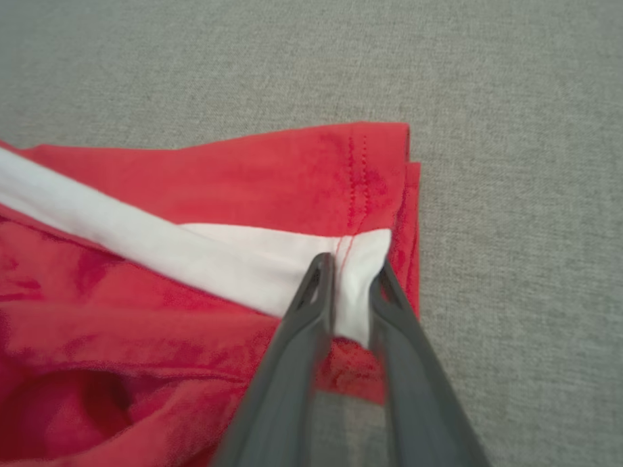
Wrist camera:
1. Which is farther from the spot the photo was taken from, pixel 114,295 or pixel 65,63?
Pixel 65,63
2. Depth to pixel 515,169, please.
About 11.7 centimeters
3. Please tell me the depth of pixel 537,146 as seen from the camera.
About 12.0 centimeters
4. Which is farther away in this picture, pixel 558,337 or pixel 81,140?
Pixel 81,140
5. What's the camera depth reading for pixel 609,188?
About 10.7 centimeters
